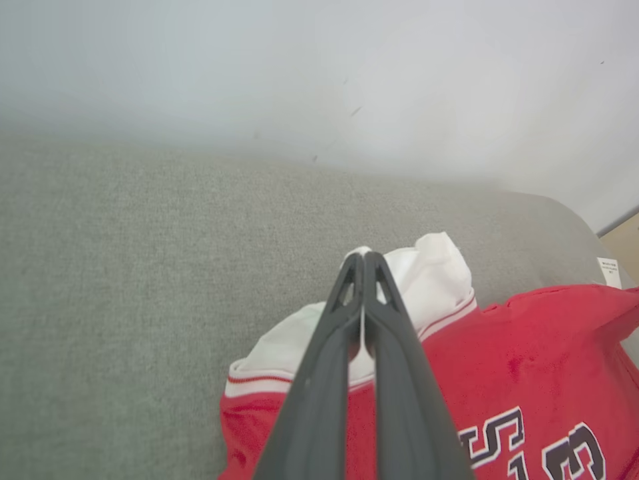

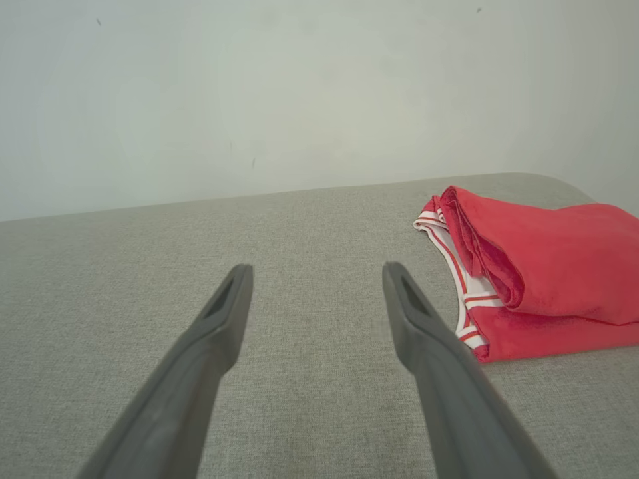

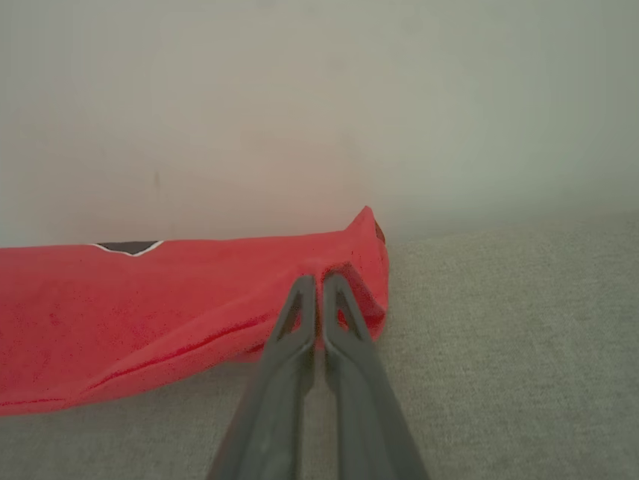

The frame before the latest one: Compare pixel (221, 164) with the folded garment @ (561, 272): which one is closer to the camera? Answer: The folded garment @ (561, 272).
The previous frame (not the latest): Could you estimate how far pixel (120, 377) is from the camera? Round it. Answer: 9 in.
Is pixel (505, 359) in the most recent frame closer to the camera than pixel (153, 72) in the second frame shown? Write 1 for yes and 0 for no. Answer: 1
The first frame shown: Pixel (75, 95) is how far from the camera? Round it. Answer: 14 in.
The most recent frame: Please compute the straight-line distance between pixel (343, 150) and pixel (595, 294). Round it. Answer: 9 in.
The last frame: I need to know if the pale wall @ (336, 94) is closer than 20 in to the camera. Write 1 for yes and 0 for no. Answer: 1
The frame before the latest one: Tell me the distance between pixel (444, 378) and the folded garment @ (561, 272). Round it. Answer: 8 in.
